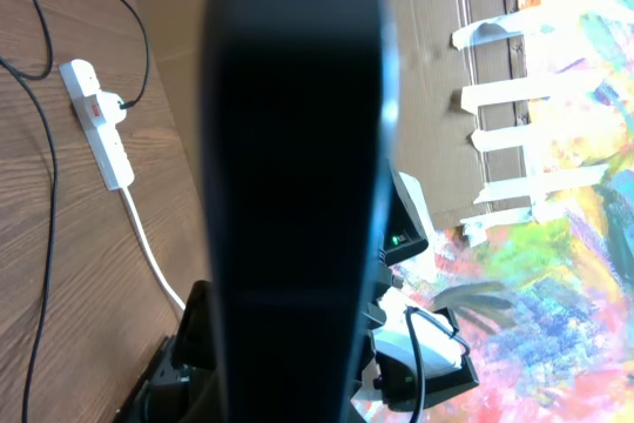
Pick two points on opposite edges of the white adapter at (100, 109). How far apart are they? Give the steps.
True span ~ 20.1 cm
Edge pixels: (81, 60), (130, 182)
Span in the image = sqrt((130 - 81)**2 + (182 - 60)**2) = 131 px
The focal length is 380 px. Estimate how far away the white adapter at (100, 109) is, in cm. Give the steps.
Depth = focal length * true span / span in the image = 380 * 20.1 / 131 = 58.3 cm
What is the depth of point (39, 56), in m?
0.532
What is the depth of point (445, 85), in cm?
92.4
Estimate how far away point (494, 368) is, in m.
1.166
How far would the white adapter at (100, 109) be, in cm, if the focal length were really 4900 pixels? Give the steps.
Depth = focal length * true span / span in the image = 4900 * 20.1 / 131 = 751.8 cm
